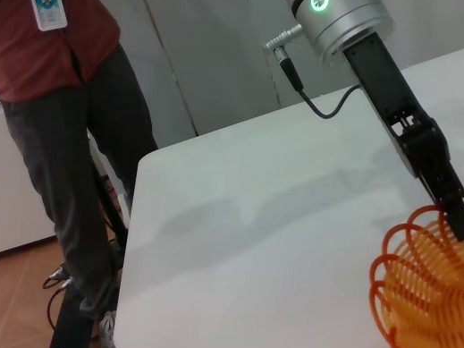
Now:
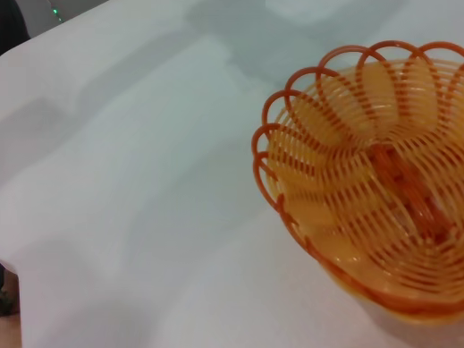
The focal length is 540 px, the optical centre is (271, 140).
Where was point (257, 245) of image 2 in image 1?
out of view
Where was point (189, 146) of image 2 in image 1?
[309, 281]
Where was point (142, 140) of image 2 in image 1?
[265, 265]
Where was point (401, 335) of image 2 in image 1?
out of view
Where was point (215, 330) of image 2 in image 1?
out of view
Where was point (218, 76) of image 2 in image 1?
[343, 214]
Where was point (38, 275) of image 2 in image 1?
out of view
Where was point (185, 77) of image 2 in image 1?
[311, 209]
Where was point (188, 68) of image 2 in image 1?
[314, 200]
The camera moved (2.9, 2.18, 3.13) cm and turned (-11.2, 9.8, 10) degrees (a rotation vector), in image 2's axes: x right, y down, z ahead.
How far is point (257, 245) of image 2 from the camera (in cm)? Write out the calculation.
Same point in image 1: out of view, so can't triangulate
Estimated depth: about 31.3 cm
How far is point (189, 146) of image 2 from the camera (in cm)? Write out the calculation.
Same point in image 1: (309, 281)
Lens distortion: small
Corrected for the turn = (309, 281) rotated by (11.2, -9.8, -10) degrees = (231, 172)
Parallax in x = 231 - 189 = 42 px
Pixels from centre = 231 - 271 = -40 px
Depth = (focal length * move right - pixels from centre * move ahead) / parallax = (540 * 2.9 - (-40) * 3.13) / 42 = (1566 - (-125.2)) / 42 = 1691.2 / 42 = 40.3 cm
